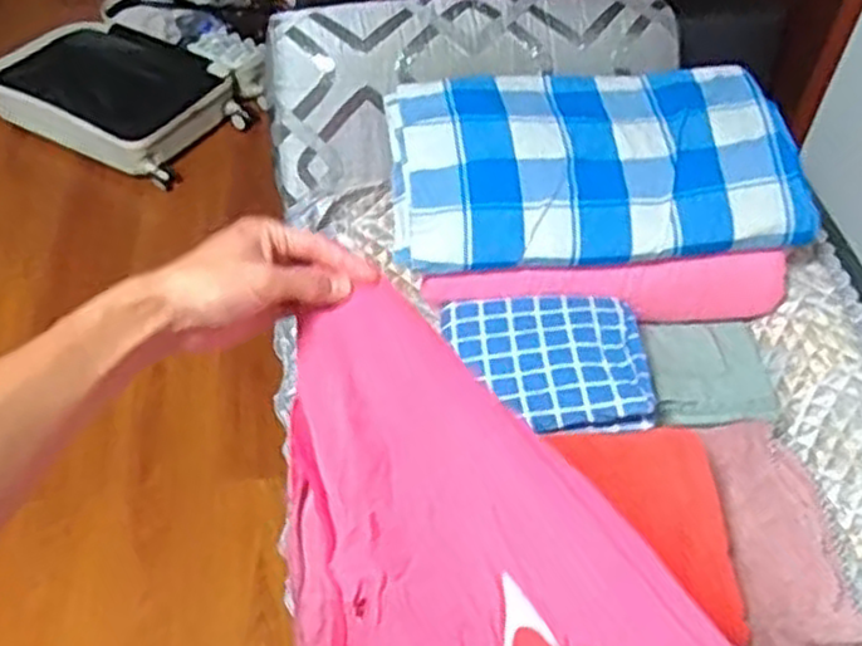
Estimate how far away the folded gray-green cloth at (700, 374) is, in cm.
128.8
